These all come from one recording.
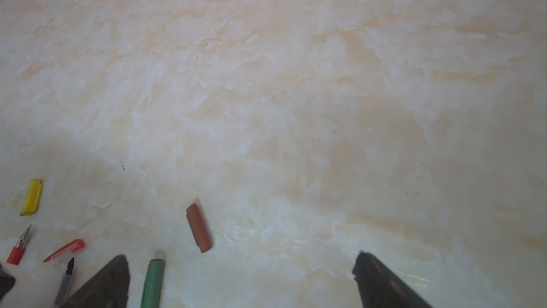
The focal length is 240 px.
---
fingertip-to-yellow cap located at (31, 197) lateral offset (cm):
26.4 left
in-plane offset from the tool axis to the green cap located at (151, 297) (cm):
8.3 left / 13.8 down
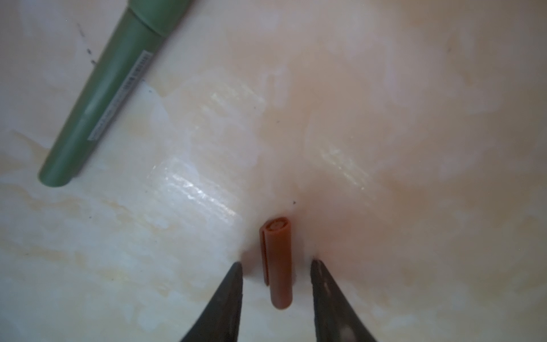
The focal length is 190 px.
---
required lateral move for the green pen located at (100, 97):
left
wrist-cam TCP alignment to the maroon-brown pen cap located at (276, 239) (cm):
0.0 right / 2.3 up
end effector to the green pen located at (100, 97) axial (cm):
1.3
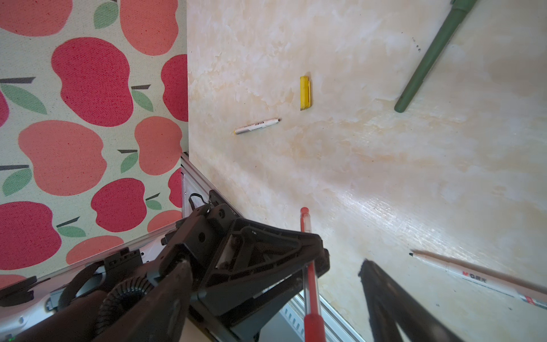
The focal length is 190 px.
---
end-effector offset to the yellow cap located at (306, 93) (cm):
4.1 right / 5.2 up / 21.6 forward
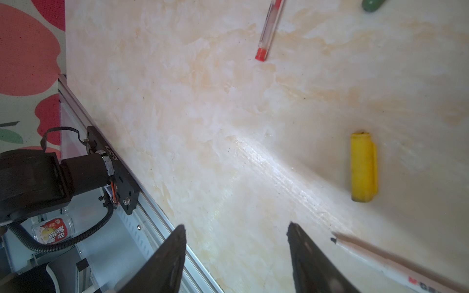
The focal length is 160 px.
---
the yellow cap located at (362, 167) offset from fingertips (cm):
8.1 right / 2.7 up / 2.5 forward
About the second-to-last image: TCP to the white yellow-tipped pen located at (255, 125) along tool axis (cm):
27.7
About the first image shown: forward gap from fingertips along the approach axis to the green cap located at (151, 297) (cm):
7.2
